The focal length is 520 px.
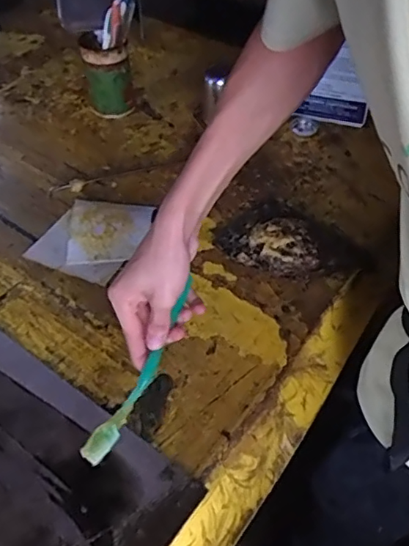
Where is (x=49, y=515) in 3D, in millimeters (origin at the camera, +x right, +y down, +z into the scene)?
(-126, 201, 472)

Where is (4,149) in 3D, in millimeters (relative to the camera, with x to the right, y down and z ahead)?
(-308, -197, 841)

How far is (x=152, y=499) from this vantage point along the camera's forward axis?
474 mm

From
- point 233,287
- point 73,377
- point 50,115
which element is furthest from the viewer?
point 50,115

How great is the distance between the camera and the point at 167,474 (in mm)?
487

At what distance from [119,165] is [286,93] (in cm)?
41.5

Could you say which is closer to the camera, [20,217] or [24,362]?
[24,362]

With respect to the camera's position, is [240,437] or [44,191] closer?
[240,437]

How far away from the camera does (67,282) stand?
653 millimetres

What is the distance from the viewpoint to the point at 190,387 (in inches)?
21.49

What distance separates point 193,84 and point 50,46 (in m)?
0.344

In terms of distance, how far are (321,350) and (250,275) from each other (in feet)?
0.412

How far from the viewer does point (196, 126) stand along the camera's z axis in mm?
860

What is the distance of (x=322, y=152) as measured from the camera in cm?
81.5

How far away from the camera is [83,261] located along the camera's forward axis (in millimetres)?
666

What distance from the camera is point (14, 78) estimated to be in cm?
98.6

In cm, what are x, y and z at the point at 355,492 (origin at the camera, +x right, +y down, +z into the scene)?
(17.6, 25.0, 60.3)

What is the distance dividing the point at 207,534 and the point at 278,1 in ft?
1.434

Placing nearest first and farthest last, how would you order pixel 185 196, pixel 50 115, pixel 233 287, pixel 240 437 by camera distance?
pixel 185 196 → pixel 240 437 → pixel 233 287 → pixel 50 115

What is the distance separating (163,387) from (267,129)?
27.7 cm

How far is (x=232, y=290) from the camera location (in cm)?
62.8

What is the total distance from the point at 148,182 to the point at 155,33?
49.5 centimetres

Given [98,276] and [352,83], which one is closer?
[98,276]
